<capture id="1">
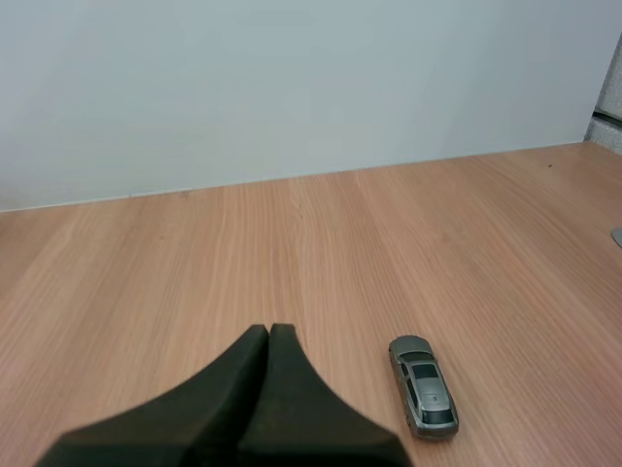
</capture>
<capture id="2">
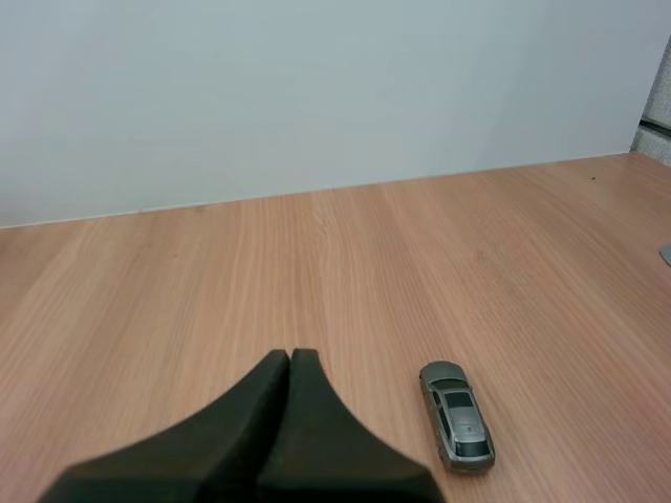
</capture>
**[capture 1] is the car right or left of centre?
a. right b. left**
a

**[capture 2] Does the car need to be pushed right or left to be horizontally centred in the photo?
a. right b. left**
b

